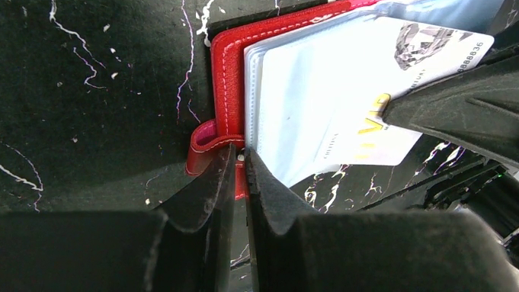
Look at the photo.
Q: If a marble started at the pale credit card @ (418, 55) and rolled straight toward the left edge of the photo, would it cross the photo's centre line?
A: yes
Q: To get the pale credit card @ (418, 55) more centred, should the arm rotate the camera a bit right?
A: yes
